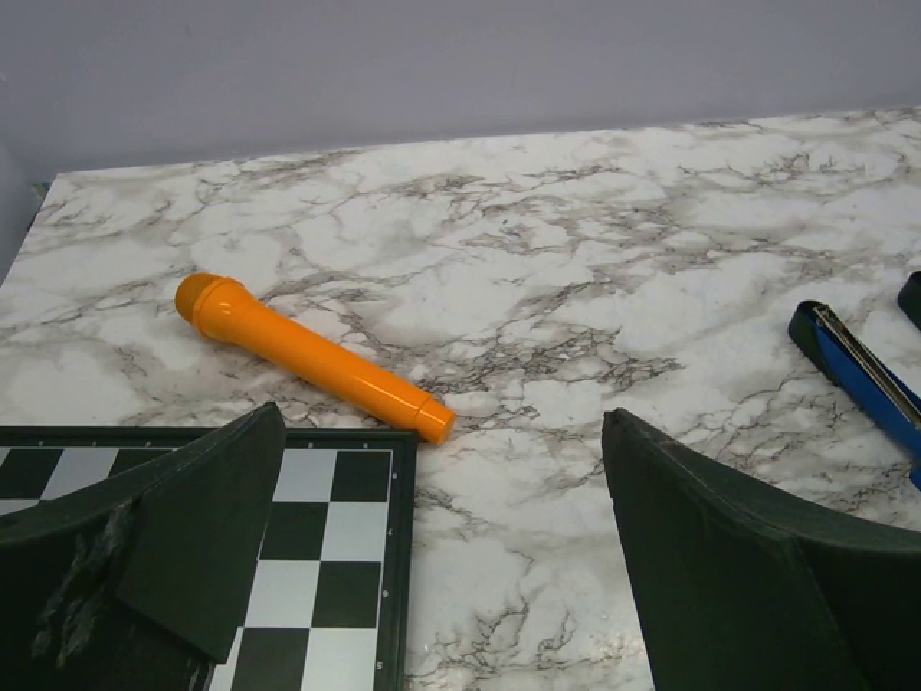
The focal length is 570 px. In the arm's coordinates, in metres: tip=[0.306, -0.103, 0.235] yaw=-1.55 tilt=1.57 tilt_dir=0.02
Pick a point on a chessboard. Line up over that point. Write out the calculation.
Chessboard: at (324, 626)
Where the gripper would land: (448, 634)
Offset right in the image ≈ -0.066 m
Offset up in the image ≈ -0.002 m
Image right, in the arm's axes = (cos(yaw), sin(yaw)) = (cos(-1.55), sin(-1.55)) = (0.021, -1.000)
Image up, in the arm's axes = (-sin(yaw), cos(yaw)) = (1.000, 0.021)
Move = offset right × image right + offset up × image up = -0.066 × (0.021, -1.000) + (-0.002) × (1.000, 0.021) = (-0.003, 0.066) m
Target = tip + move = (0.306, -0.103) + (-0.003, 0.066) = (0.303, -0.037) m
Distance to move = √((-0.003)² + 0.066²) = 0.066 m
Already lined up (within 0.02 m)? 0.066 ≥ 0.02, so no
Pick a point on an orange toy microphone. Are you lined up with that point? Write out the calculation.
Orange toy microphone: at (225, 313)
Where the gripper would land: (448, 634)
Offset right in the image ≈ -0.166 m
Offset up in the image ≈ 0.203 m
Image right, in the arm's axes = (cos(yaw), sin(yaw)) = (cos(-1.55), sin(-1.55)) = (0.021, -1.000)
Image up, in the arm's axes = (-sin(yaw), cos(yaw)) = (1.000, 0.021)
Move = offset right × image right + offset up × image up = -0.166 × (0.021, -1.000) + 0.203 × (1.000, 0.021) = (0.200, 0.170) m
Target = tip + move = (0.306, -0.103) + (0.200, 0.170) = (0.506, 0.067) m
Distance to move = √(0.200² + 0.170²) = 0.262 m
Lined up (within 0.02 m)? 0.262 ≥ 0.02, so no
